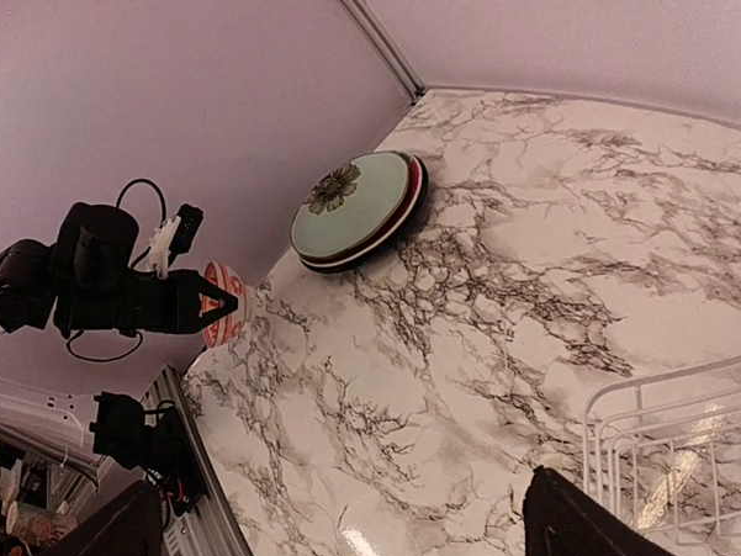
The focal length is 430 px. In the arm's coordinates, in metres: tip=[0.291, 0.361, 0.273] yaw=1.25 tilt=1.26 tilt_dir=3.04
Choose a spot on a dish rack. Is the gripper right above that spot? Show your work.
Dish rack: at (662, 434)
Where the gripper would land: (541, 551)
Gap right in the picture ≈ 0.114 m
Gap up in the picture ≈ 0.057 m
Picture right, in the arm's axes = (cos(yaw), sin(yaw)) = (cos(1.25), sin(1.25)) = (0.315, 0.949)
Picture up, in the arm's axes = (-sin(yaw), cos(yaw)) = (-0.949, 0.315)
Move = gap right × picture right + gap up × picture up = 0.114 × (0.315, 0.949) + 0.057 × (-0.949, 0.315) = (-0.018, 0.126) m
Goal = tip + move = (0.291, 0.361) + (-0.018, 0.126) = (0.273, 0.487) m
Length of the move = √((-0.018)² + 0.126²) = 0.127 m
Lined up (within 0.02 m)? 0.127 ≥ 0.02, so no
